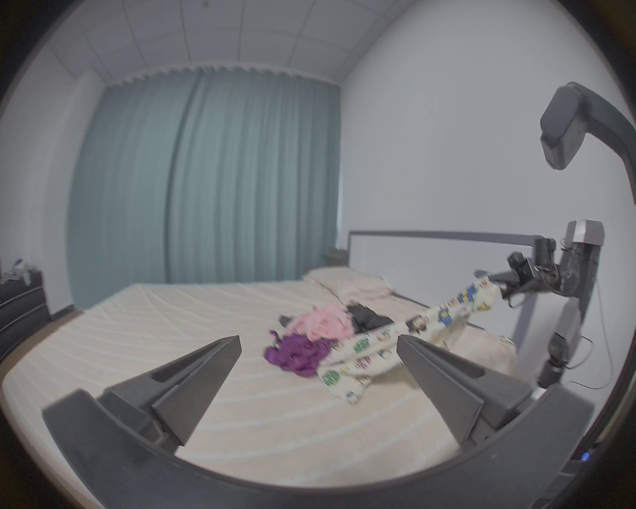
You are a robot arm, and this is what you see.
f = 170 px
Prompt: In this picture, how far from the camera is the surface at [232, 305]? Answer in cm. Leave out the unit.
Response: 91.6

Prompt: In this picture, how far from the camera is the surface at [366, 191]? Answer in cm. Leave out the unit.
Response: 145.8

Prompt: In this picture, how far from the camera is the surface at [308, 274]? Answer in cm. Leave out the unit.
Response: 156.4

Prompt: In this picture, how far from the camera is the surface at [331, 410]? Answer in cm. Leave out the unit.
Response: 32.6

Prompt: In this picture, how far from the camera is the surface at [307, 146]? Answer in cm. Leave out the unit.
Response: 172.8

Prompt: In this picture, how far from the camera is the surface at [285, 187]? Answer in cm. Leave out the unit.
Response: 168.3

